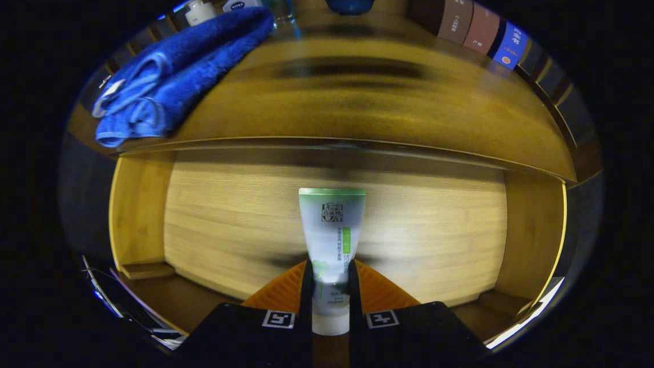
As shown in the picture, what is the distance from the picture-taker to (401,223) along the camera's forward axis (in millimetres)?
131

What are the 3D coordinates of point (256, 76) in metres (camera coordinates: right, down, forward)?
(-0.046, -0.080, 0.097)

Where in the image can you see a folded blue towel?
[180, 73]

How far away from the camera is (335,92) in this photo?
0.283 ft

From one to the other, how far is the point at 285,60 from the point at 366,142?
92mm

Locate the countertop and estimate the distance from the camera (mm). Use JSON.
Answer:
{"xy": [375, 108], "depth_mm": 82}

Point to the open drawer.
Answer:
(133, 216)

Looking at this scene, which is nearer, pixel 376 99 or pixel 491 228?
pixel 376 99

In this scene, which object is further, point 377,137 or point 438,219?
point 438,219

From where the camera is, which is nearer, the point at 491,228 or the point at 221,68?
the point at 221,68

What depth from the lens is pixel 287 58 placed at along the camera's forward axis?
10.0 centimetres

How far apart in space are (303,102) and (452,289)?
0.200 metres

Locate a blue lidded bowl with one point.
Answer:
[349,0]

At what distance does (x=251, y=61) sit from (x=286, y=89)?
0.201 ft

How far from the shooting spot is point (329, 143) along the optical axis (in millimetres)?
80

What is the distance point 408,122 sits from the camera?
79 mm

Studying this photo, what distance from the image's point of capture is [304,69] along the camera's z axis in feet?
0.309

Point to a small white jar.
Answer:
[198, 11]

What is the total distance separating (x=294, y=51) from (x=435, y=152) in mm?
123

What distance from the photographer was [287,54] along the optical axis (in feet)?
0.335

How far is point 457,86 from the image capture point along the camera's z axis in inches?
3.38

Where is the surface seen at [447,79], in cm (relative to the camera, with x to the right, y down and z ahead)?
(7.9, -8.2, 8.8)

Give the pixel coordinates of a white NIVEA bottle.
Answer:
(242, 0)
